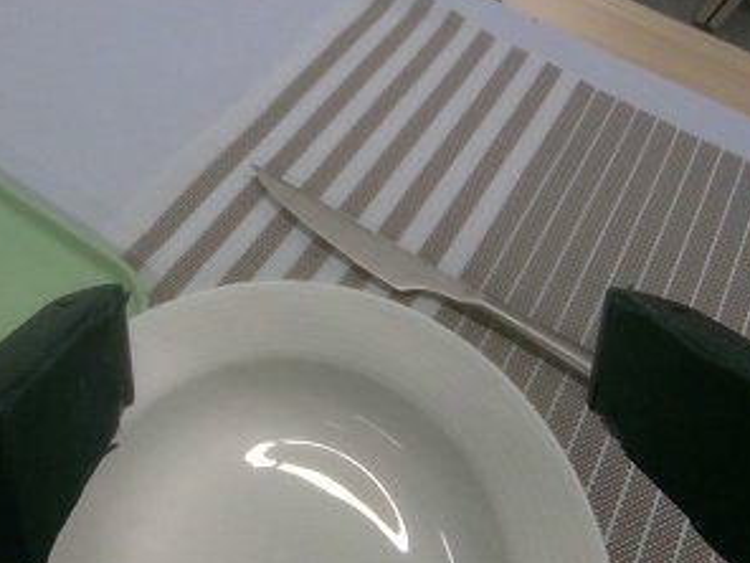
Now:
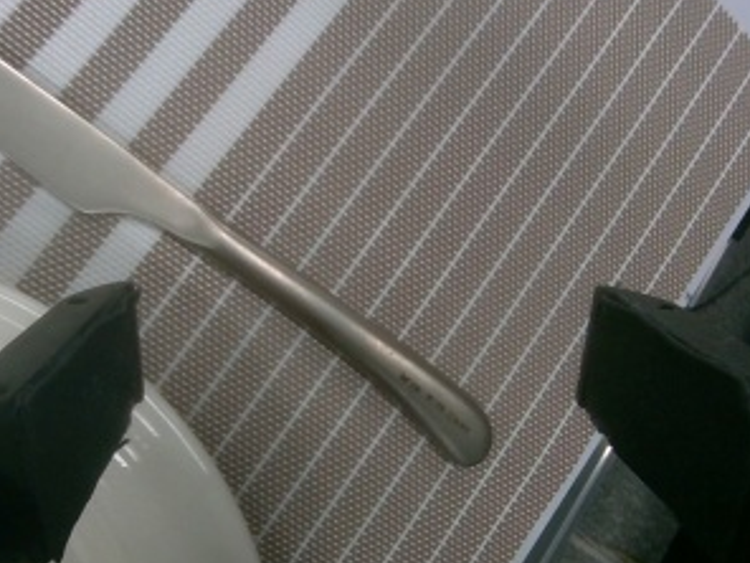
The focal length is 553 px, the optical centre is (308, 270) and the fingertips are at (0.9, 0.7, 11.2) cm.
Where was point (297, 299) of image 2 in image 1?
[531, 337]
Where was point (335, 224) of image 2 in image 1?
[545, 291]
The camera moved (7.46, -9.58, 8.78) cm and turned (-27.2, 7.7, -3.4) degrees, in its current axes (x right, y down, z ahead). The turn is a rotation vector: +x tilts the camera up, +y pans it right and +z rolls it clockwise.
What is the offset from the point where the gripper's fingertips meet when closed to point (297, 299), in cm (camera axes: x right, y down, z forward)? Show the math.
Match in image 1: (531, 337)
Lens distortion: small
Corrected for the turn = (531, 337) rotated by (27.2, -7.7, 3.4) degrees = (460, 80)
Shift in y = 80 - 299 = -219 px
Pixels from centre = 80 - 270 = -190 px
Depth = (focal length * move down - pixels from centre * move ahead) / shift = (553 * (-9.58) - (-190) * 8.78) / (-219) = (-5297.74 - (-1668.2)) / (-219) = -3629.54 / (-219) = 16.6 cm
Right of the camera = (x - centre x) * depth / focal length = (297 - 308) * 16.6 / 553 = -0.3 cm
Down from the camera = (y - centre y) * depth / focal length = (299 - 270) * 16.6 / 553 = 0.9 cm
From the fingertips = (right, down, depth) - fingertips = (-0.3, 0.9, 16.6) - (0.9, 0.7, 11.2) = (-1.2, 0.2, 5.4) cm
Between the fingers? no
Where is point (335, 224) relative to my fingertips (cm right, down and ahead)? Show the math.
Match in image 1: (545, 291)
Lens distortion: small
Corrected for the turn = (545, 291) rotated by (27.2, -7.7, 3.4) degrees = (484, 31)
Shift in y = 31 - 224 = -193 px
Pixels from centre = 31 - 270 = -239 px
Depth = (focal length * move down - pixels from centre * move ahead) / shift = (553 * (-9.58) - (-239) * 8.78) / (-193) = (-5297.74 - (-2098.42)) / (-193) = -3199.32 / (-193) = 16.6 cm
Right of the camera = (x - centre x) * depth / focal length = (335 - 308) * 16.6 / 553 = 0.8 cm
Down from the camera = (y - centre y) * depth / focal length = (224 - 270) * 16.6 / 553 = -1.4 cm
From the fingertips = (right, down, depth) - fingertips = (0.8, -1.4, 16.6) - (0.9, 0.7, 11.2) = (-0.1, -2.1, 5.4) cm
Between the fingers? no
